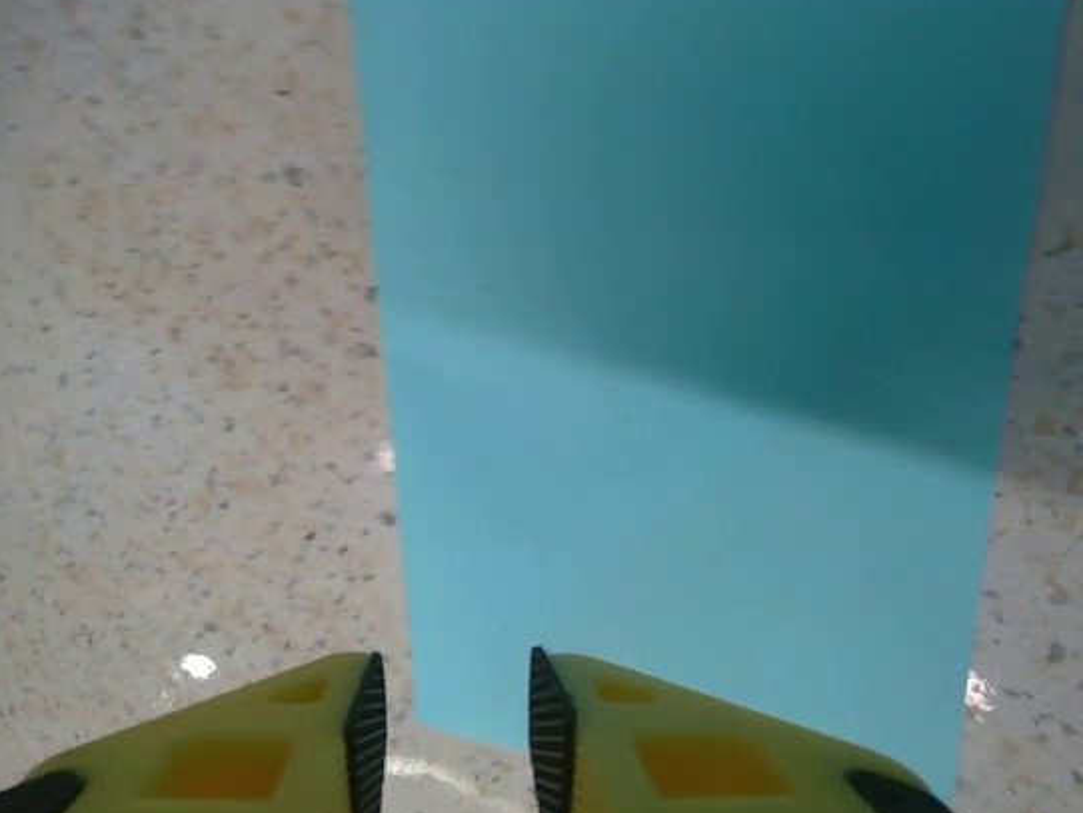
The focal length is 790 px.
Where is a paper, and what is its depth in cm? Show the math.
Position in the image: (686, 312)
Edges: (388, 356), (1012, 356)
Span in pixels = 1012 - 388 = 624 px
Physical span ≈ 10.4 cm
Distance = focal length · physical span / span in pixels = 790 · 10.4 / 624 = 13.2 cm
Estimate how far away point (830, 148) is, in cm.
11.4
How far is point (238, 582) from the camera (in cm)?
19.7
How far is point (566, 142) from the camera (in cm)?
13.2
